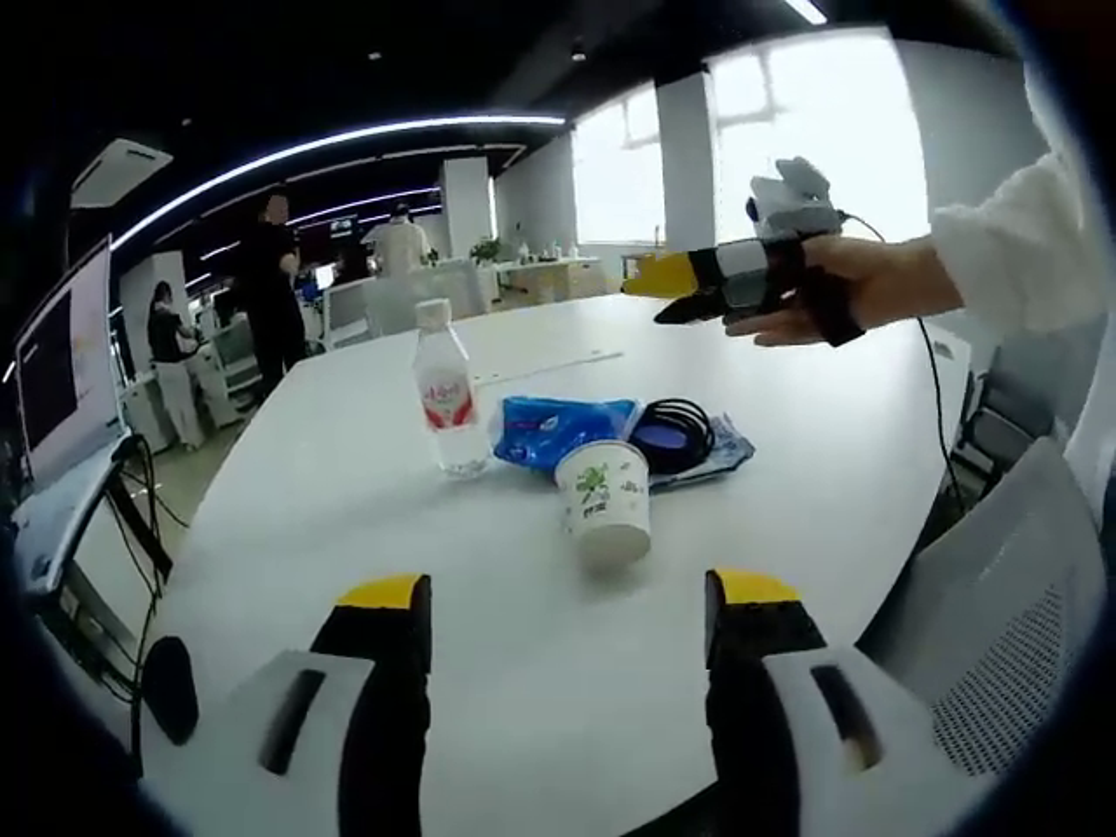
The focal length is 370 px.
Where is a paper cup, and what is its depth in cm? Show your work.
Pixel: (607, 499)
Endpoints: (565, 515), (650, 496)
Apparent size = √((650 - 565)² + (515 - 496)²) = 87 px
Real size ≈ 6.1 cm
Distance = focal length · real size / apparent size = 370 · 6.1 / 87 = 25.9 cm
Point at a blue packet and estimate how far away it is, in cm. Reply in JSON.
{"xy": [558, 422], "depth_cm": 35.2}
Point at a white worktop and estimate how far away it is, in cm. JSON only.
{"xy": [837, 452], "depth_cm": 34.2}
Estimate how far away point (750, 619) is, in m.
0.072
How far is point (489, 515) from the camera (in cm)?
31.2
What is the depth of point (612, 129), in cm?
325.0
